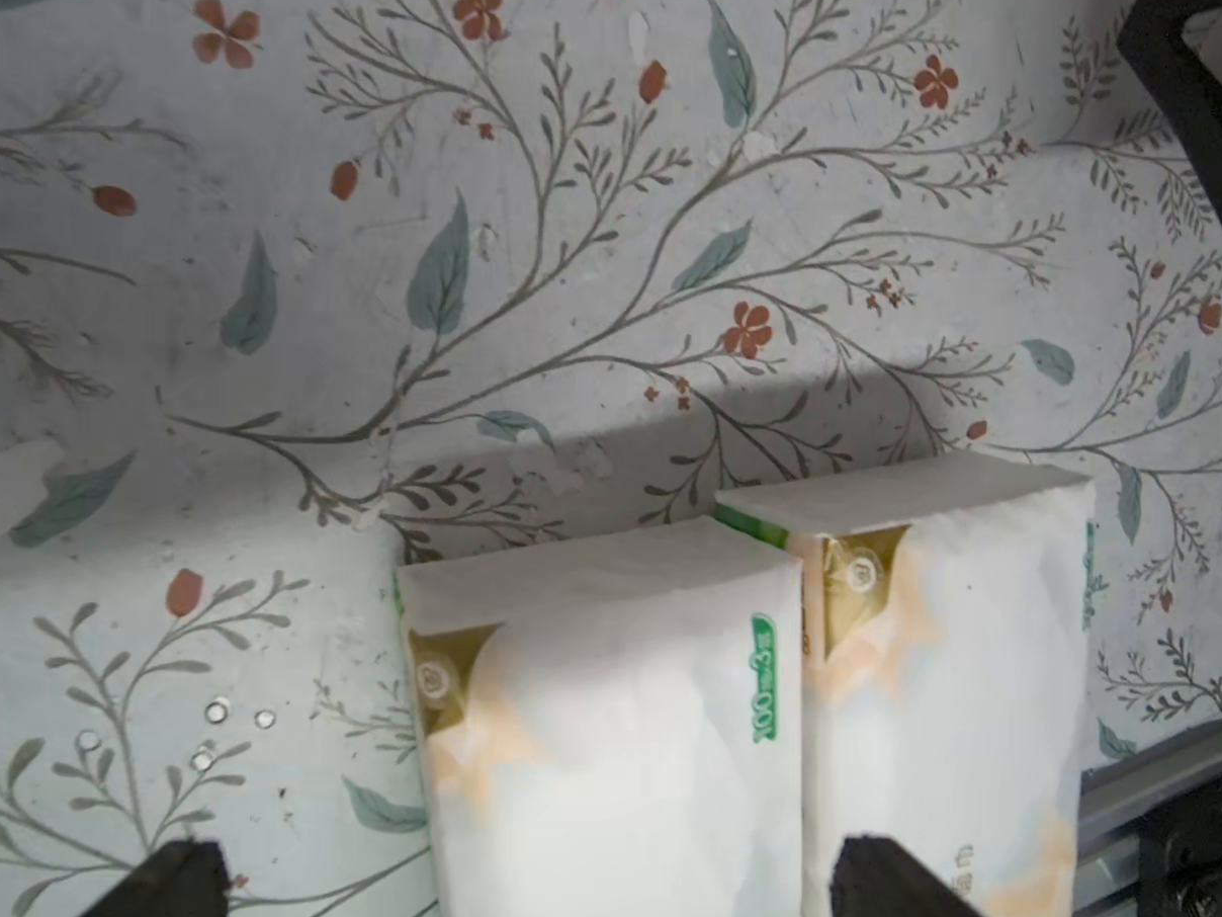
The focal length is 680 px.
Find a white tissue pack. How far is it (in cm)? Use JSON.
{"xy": [604, 659], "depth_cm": 13.7}
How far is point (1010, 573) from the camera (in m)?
0.165
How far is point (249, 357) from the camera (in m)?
0.160
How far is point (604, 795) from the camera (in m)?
0.140
